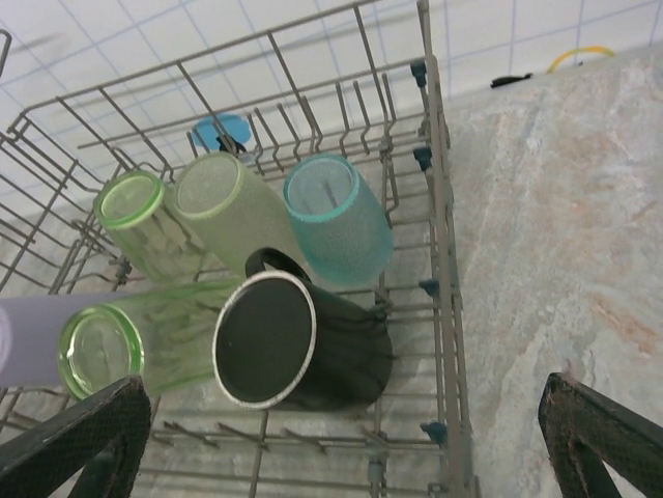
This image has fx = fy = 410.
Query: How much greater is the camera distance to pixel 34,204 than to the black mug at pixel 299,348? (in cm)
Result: 47.3 centimeters
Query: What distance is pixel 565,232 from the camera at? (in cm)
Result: 35.0 centimeters
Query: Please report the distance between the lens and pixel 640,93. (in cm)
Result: 40.9 centimeters
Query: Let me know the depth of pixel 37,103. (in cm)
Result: 53.9 centimeters
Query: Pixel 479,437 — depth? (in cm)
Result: 28.4 centimeters
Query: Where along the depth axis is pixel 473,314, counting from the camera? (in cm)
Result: 33.6 centimeters
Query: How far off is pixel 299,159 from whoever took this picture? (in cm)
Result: 51.4 centimeters
